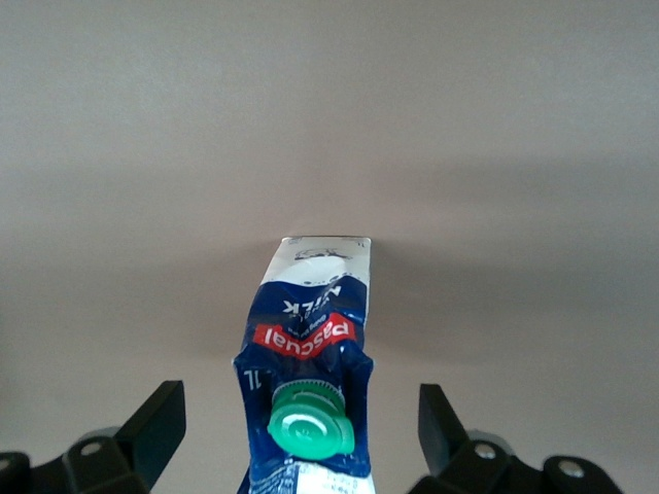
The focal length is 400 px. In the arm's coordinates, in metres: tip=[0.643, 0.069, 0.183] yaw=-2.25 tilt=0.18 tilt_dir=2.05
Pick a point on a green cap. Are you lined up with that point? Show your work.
Green cap: pixel (310, 426)
Going straight down, the gripper lands at: (305, 393)
Offset right in the image: about 0.004 m
Offset up in the image: about -0.006 m
Image right, in the arm's axes = (cos(yaw), sin(yaw)) = (cos(-2.25), sin(-2.25)) = (-0.628, -0.778)
Image up, in the arm's axes = (-sin(yaw), cos(yaw)) = (0.778, -0.628)
Move = offset right * image right + offset up * image up = 0.004 * (-0.628, -0.778) + (-0.006) * (0.778, -0.628) = (-0.007, 0.001) m
New position = tip + move = (0.643, 0.069) + (-0.007, 0.001) = (0.636, 0.070) m
Distance to move = sqrt((-0.007)^2 + 0.001^2) = 0.007 m
Lined up (within 0.02 m)? 0.007 < 0.02, so yes
